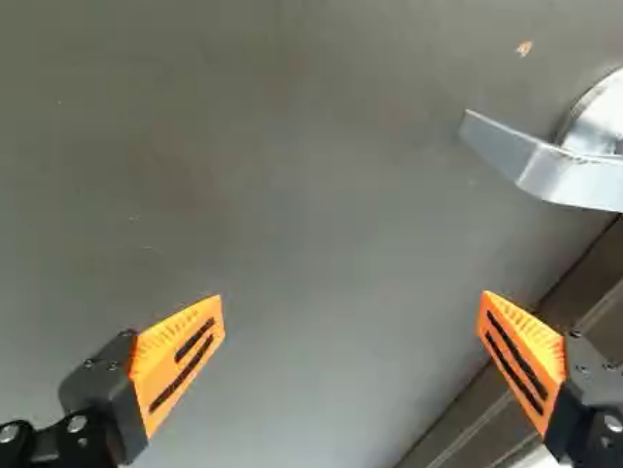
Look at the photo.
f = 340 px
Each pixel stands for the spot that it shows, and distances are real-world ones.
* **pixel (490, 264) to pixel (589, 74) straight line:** 5.8 in
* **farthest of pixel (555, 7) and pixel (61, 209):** Pixel (61, 209)
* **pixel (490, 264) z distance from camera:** 10.4 in
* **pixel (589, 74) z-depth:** 6.7 in
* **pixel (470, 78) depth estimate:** 6.5 in
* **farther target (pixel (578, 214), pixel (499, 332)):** Pixel (578, 214)
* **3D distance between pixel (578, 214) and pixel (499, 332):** 6.3 in
